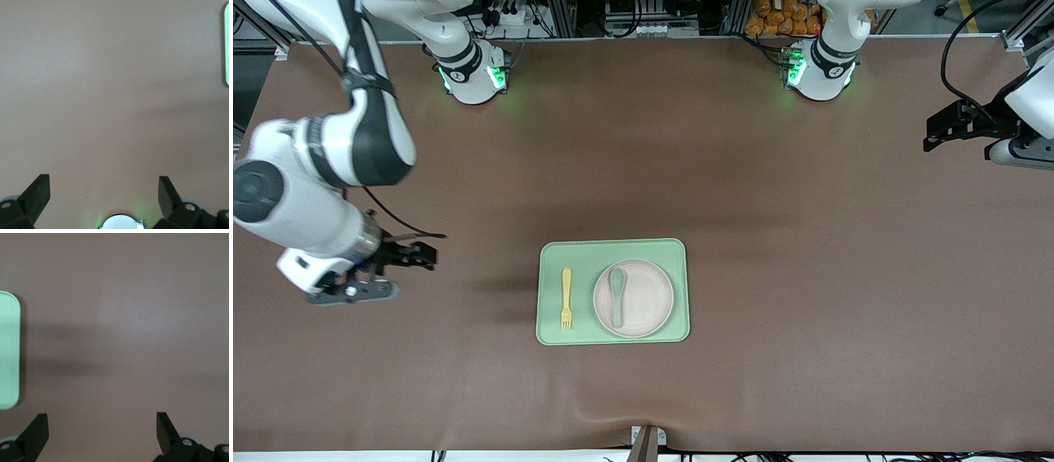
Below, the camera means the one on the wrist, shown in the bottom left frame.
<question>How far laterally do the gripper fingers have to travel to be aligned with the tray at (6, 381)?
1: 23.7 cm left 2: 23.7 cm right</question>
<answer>1</answer>
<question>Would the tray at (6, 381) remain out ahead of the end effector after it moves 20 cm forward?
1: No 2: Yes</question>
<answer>2</answer>
